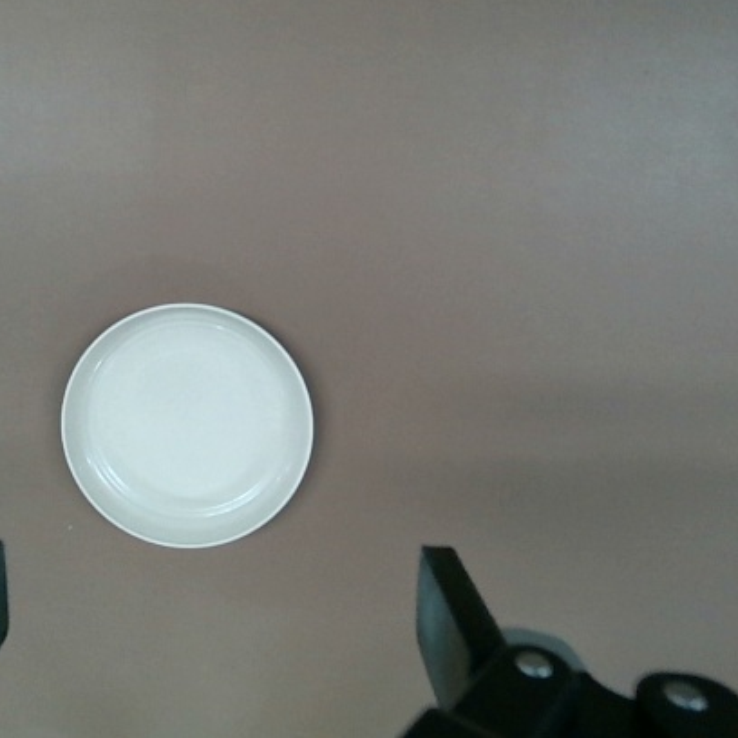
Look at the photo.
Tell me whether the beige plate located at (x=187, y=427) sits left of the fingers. Yes
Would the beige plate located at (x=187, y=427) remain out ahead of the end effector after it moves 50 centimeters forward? No
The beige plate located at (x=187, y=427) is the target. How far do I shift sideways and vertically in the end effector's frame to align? 4.8 centimeters to the left and 8.5 centimeters down
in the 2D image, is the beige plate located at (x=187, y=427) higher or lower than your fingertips Higher
